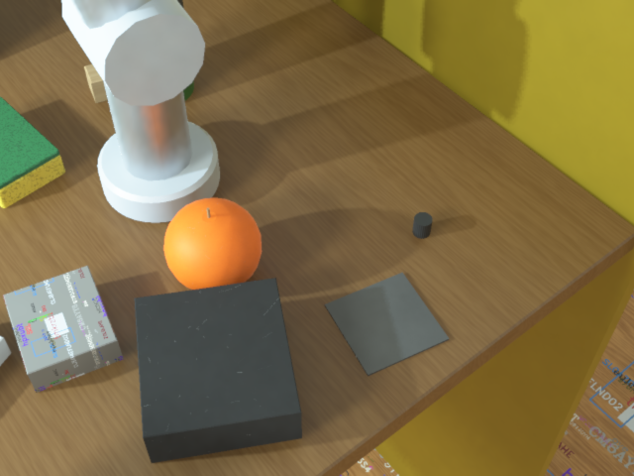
closer: the box at pixel (61, 328) or the sponge at pixel (2, 151): box
camera depth of the surface at (158, 135) (centimeters): 75.4
the surface at (393, 303) camera range (centimeters): 75.0
